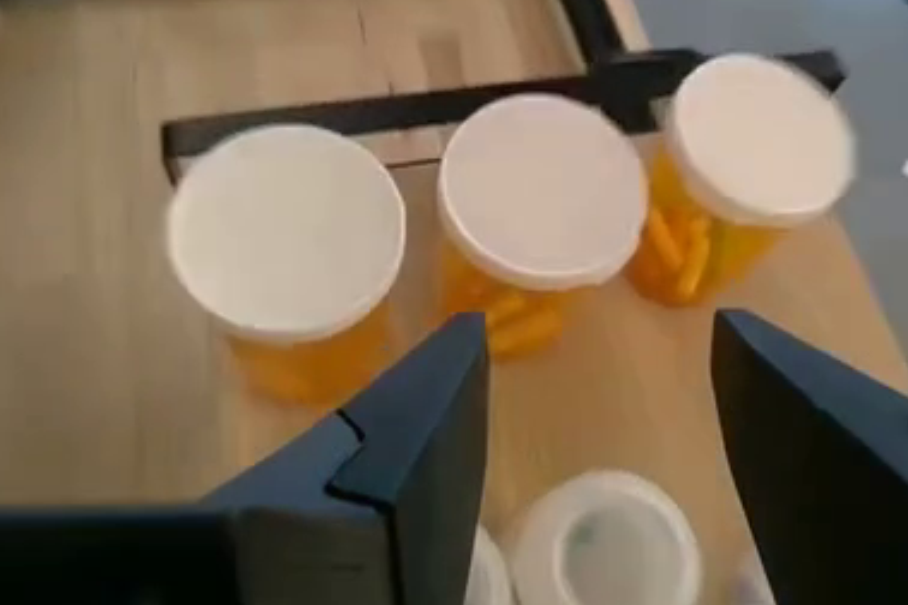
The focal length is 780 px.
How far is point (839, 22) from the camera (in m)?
1.806
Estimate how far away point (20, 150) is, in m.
0.365
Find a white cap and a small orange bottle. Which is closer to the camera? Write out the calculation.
White cap: pixel (287, 219), depth ~ 15.0 cm
Small orange bottle: pixel (750, 174), depth ~ 17.8 cm
Depths: 15.0 < 17.8
Answer: white cap
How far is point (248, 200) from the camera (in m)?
0.151
